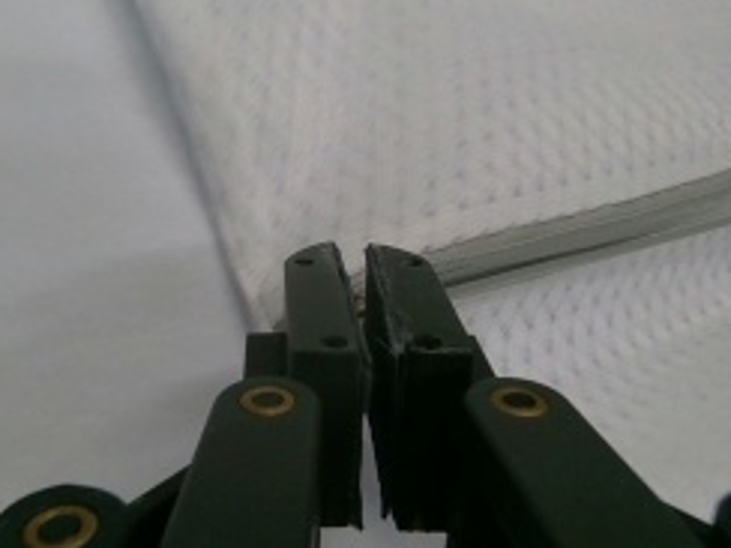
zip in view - Yep
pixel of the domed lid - Domed lid not visible
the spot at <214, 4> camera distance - 161 mm
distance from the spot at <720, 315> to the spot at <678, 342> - 19 mm
